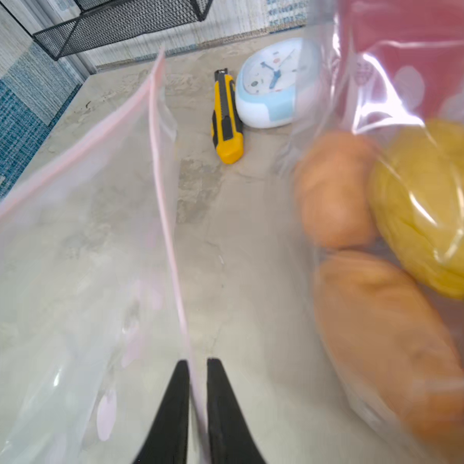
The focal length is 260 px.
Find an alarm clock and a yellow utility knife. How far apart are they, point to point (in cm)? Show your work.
Alarm clock: at (268, 76), depth ≈ 30.1 cm
Yellow utility knife: at (226, 131), depth ≈ 30.1 cm
Offset across the image ≈ 7.6 cm
Depth offset = 30.1 - 30.1 = 0.0 cm
Distance = √(offset across the image² + depth offset²) = √(7.6² + 0.0²) = 7.6 cm
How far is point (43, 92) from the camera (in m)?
0.57
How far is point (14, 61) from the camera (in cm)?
51.4
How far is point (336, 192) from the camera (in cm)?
17.8
